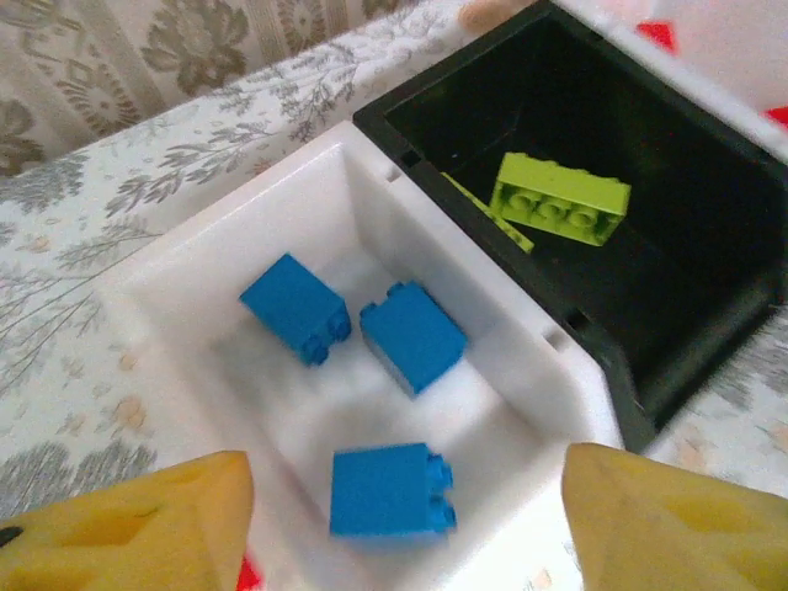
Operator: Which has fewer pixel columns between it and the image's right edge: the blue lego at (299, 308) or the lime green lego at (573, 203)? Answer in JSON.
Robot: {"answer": "the lime green lego"}
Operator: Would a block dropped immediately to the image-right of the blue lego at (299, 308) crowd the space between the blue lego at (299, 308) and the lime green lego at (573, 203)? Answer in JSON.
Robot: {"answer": "yes"}
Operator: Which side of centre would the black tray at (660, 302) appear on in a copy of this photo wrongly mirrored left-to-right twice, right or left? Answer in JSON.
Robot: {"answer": "right"}
